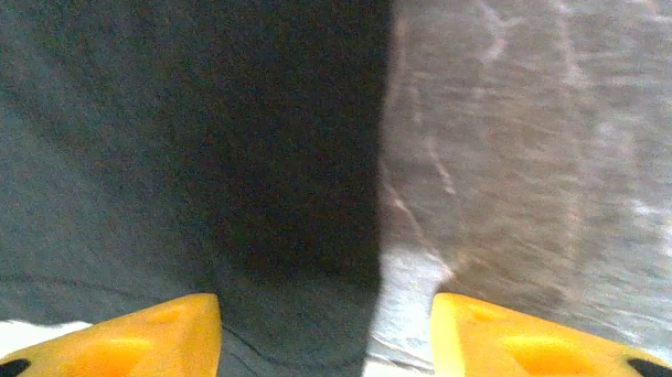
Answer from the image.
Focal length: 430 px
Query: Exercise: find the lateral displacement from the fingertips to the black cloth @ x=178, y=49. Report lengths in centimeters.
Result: left: 2.4 cm
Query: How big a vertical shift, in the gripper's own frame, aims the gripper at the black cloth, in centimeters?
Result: up: 5.7 cm
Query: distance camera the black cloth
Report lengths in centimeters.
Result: around 7.0 cm
